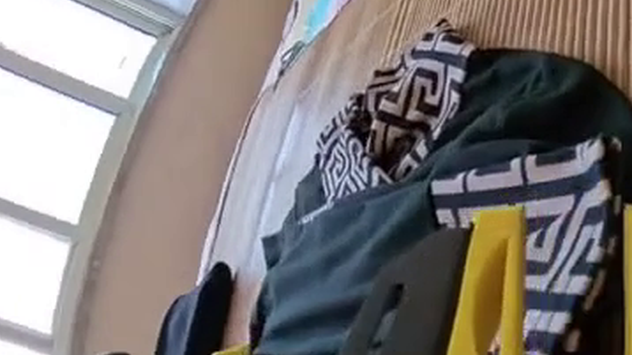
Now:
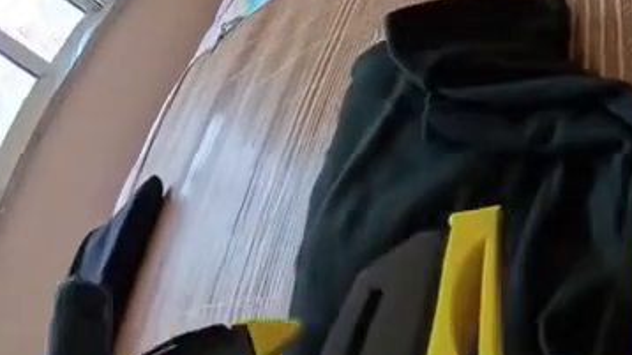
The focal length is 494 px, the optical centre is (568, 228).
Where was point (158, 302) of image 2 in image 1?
out of view
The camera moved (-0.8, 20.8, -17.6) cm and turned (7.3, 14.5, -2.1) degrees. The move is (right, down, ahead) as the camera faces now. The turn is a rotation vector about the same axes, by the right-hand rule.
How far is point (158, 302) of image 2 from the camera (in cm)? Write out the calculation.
Same point in image 1: out of view, so can't triangulate
Estimated depth ≈ 58.7 cm
